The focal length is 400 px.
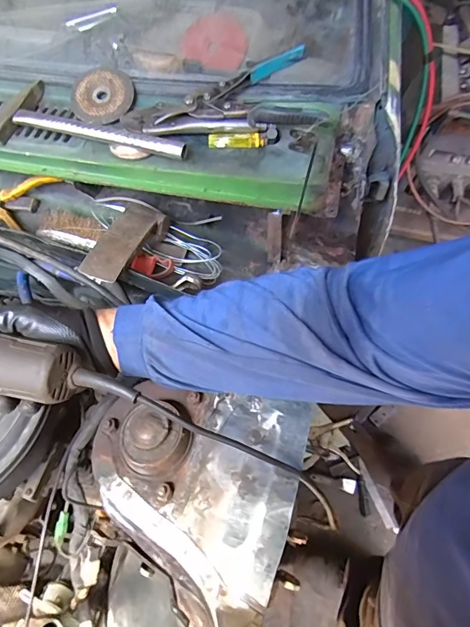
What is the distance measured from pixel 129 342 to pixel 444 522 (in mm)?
315

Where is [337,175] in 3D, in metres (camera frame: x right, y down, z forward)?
(0.148, -0.200, 0.566)

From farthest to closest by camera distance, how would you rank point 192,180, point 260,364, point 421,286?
point 192,180, point 260,364, point 421,286

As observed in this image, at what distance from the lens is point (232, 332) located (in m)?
0.35

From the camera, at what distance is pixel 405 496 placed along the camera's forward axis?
2.448 ft

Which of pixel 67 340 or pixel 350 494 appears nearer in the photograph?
pixel 67 340

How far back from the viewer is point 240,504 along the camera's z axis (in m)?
0.39

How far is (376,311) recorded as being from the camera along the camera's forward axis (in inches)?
11.19

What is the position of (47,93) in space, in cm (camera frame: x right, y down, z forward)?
(-28.4, -33.3, 57.3)

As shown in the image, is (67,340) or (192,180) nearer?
(67,340)

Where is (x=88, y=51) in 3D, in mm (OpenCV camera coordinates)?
(-220, -393, 564)

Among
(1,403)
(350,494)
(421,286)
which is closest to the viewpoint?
(421,286)

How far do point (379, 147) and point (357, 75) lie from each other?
0.410ft

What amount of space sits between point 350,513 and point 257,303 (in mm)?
1213

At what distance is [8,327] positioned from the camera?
38.4 cm

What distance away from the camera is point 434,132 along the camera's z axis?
1.31m

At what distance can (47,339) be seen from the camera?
0.39 m

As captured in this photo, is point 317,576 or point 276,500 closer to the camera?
point 276,500

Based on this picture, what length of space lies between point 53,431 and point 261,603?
0.32 meters

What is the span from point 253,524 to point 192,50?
61.3 cm

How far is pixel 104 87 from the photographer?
0.56 meters

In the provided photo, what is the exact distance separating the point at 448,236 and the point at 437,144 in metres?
0.45

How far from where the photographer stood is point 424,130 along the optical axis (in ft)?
4.21
